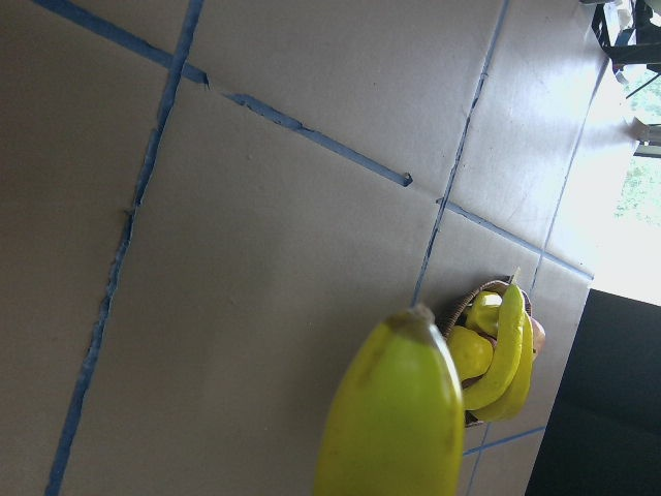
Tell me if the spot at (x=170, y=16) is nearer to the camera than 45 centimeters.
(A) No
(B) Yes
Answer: B
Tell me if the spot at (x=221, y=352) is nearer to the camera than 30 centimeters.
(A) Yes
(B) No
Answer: B
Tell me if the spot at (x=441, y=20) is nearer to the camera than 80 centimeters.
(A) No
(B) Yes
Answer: B
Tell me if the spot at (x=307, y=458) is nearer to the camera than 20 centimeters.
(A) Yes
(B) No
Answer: B
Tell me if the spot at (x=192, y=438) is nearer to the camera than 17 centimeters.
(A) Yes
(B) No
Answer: B
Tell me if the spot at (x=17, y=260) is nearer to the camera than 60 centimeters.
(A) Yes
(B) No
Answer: A
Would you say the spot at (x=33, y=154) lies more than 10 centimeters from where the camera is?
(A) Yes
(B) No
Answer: A
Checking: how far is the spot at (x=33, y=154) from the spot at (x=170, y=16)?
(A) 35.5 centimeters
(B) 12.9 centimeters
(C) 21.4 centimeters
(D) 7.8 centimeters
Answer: B
